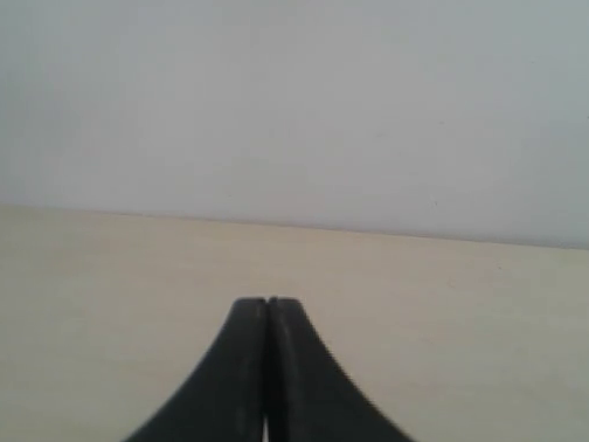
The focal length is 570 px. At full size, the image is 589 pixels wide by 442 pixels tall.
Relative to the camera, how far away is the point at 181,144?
0.65 meters

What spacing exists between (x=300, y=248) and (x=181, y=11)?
0.28 meters

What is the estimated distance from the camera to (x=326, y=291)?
1.888 ft

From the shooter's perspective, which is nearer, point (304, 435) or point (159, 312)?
point (304, 435)

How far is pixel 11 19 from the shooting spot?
0.58m

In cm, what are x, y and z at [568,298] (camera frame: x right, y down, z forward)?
(27.5, 7.7, 60.4)

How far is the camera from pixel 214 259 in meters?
0.61

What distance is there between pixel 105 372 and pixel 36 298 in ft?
0.42

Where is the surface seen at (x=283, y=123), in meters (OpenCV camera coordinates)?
(-0.012, -0.109, 0.635)

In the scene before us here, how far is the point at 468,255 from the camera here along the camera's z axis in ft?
2.21

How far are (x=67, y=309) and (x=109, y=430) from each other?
0.15m

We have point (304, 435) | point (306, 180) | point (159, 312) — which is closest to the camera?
point (304, 435)

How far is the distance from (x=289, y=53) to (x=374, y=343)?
0.30 metres

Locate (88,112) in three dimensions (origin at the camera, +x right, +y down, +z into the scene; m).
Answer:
(-0.231, -0.121, 0.629)

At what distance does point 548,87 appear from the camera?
61.5 cm

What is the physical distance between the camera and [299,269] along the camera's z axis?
611 mm

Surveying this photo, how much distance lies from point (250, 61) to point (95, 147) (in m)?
0.21

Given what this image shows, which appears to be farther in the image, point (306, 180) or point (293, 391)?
point (306, 180)

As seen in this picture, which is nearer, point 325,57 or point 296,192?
point 325,57

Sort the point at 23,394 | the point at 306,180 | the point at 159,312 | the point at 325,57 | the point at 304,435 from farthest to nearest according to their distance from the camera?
1. the point at 306,180
2. the point at 325,57
3. the point at 159,312
4. the point at 23,394
5. the point at 304,435

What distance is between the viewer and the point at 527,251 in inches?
27.32

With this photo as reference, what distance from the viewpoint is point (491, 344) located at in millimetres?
524

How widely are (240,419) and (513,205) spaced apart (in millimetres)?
670
